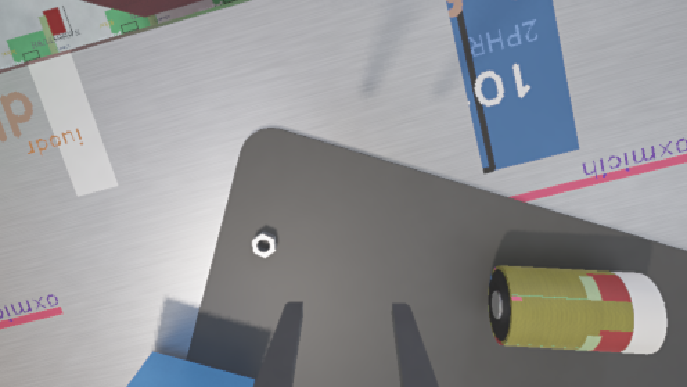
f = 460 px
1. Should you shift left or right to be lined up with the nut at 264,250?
left
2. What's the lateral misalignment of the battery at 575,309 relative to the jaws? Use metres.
0.090m right
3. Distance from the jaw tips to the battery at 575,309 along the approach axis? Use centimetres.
4.9cm
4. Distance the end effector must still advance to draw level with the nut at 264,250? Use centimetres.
8.2cm
